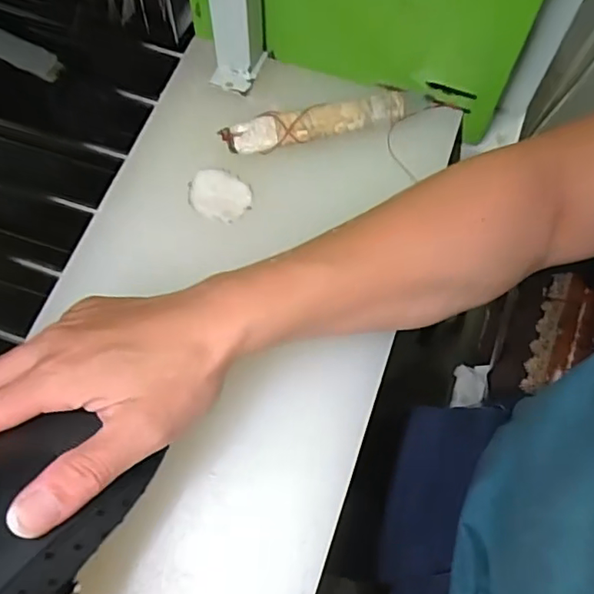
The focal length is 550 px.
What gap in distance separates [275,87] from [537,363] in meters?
0.411

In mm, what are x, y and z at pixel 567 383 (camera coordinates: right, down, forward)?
(199, 66, 401)

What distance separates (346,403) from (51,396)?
0.179 m

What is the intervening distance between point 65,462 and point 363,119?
13.20 inches

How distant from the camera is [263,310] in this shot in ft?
1.007

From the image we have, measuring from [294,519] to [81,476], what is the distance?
0.142 m

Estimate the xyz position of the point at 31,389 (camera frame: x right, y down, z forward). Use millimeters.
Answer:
(-133, 48, 276)

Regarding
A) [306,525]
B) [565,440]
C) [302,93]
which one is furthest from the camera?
[302,93]

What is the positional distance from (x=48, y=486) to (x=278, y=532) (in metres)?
0.146

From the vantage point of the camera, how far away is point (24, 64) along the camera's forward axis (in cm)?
50.4

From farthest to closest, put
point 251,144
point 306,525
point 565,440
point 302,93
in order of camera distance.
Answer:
point 302,93
point 251,144
point 565,440
point 306,525

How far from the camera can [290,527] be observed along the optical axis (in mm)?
328

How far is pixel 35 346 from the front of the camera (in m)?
0.297

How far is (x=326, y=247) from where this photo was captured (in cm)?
33.5

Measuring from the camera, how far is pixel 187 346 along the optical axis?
29.1 cm

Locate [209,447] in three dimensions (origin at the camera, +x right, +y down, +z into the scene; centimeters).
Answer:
(-5.6, 9.8, 34.5)

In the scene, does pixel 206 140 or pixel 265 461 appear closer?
pixel 265 461

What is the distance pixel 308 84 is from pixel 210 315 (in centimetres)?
27.5

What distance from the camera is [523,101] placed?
1.646 feet

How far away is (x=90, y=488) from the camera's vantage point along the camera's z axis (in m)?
0.244

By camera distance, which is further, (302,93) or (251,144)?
(302,93)

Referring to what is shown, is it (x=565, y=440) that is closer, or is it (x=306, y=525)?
(x=306, y=525)

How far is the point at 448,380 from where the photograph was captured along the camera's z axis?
88.4cm
